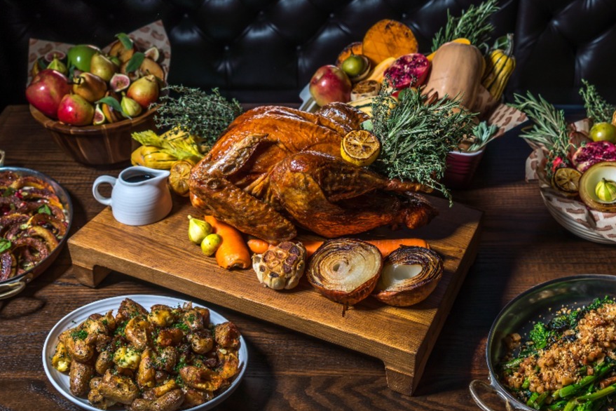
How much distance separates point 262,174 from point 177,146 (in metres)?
0.49

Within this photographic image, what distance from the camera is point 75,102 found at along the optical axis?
2146 millimetres

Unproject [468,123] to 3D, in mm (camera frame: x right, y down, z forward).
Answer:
(482, -247, 1875)

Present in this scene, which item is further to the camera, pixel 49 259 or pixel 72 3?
pixel 72 3

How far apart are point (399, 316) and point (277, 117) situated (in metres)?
0.65

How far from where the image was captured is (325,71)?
2.35 meters

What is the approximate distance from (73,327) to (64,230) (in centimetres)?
45

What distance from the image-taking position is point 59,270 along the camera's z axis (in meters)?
1.99

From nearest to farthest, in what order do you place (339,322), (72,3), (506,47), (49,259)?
(339,322) → (49,259) → (506,47) → (72,3)

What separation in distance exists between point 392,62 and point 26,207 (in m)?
1.42

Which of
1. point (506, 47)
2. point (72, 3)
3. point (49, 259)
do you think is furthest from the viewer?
point (72, 3)

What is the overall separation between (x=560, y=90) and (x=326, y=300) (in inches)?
80.2

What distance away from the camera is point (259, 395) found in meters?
1.61

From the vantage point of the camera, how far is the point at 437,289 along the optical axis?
1691 millimetres

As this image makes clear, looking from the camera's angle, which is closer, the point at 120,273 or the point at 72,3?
the point at 120,273

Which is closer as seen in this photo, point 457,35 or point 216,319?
point 216,319

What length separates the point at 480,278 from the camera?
6.33ft

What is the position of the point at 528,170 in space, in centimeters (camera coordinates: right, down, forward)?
(71, -11, 202)

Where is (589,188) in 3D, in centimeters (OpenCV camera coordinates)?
(86, -5, 190)

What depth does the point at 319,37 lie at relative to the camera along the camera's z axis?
319 centimetres

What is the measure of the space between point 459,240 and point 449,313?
0.71 ft

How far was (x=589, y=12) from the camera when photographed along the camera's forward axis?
9.93 ft

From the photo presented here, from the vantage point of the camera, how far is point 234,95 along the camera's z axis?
3.21 metres
